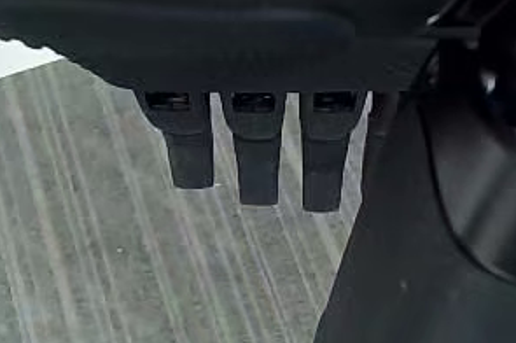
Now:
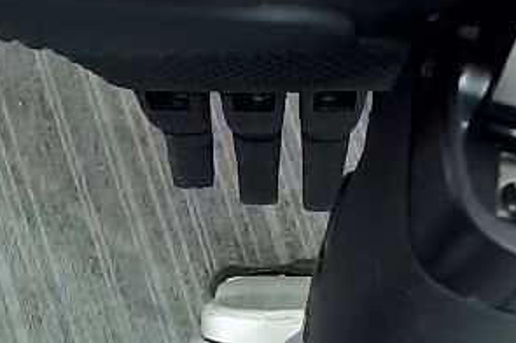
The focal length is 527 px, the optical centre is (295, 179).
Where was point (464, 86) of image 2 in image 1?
moved
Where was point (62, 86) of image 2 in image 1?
[158, 230]
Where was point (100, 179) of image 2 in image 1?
[195, 318]
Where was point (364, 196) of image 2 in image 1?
on the gripper
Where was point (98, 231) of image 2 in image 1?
out of view
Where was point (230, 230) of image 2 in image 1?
out of view
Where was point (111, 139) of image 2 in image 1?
[206, 278]
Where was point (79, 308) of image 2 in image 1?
out of view
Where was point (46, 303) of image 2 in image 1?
out of view
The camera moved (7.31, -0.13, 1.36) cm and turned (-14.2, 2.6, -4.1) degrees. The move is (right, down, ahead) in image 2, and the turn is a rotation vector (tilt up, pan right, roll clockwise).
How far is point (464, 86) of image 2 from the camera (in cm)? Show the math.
Match in image 1: it moved, so can't triangulate
Depth ≈ 6.0 cm
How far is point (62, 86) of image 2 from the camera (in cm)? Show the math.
Match in image 1: (158, 230)
Lens distortion: small
Without the rotation = (158, 230) rotated by (14.2, -2.6, 4.1) degrees = (132, 87)
Shift in x = 132 - 62 = 70 px
Pixels from centre = 132 - 295 = -163 px
Depth = (focal length × move right - pixels from centre × move ahead) / shift = (527 × 7.31 - (-163) × 1.36) / 70 = (3852.37 - (-221.68)) / 70 = 4074.05 / 70 = 58.2 cm
